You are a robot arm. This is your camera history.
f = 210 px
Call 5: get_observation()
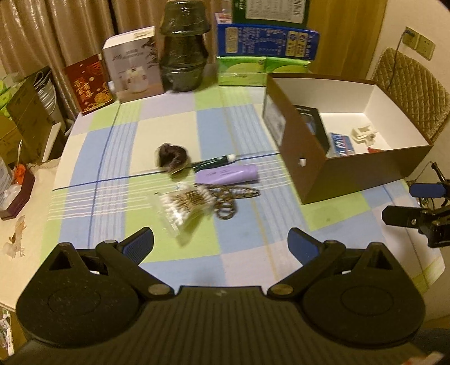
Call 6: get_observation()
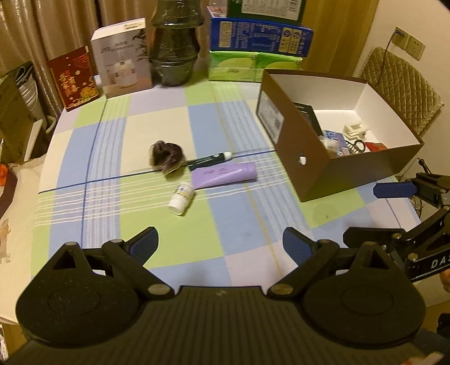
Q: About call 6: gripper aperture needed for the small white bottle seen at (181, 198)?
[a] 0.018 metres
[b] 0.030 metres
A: [b]
